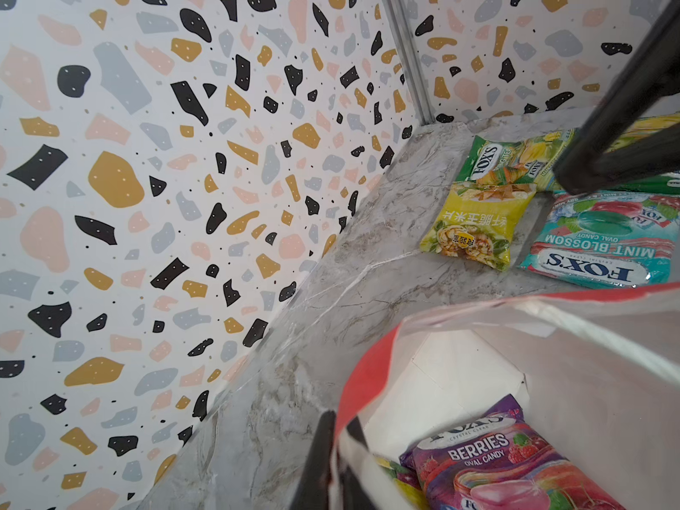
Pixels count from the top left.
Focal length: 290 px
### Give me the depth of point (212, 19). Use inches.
17.1 in

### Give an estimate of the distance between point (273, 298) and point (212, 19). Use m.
0.434 m

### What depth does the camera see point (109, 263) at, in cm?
39.7 cm

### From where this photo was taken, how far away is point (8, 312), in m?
0.339 m

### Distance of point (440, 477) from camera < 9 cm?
no

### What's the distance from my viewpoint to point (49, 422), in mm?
378 mm

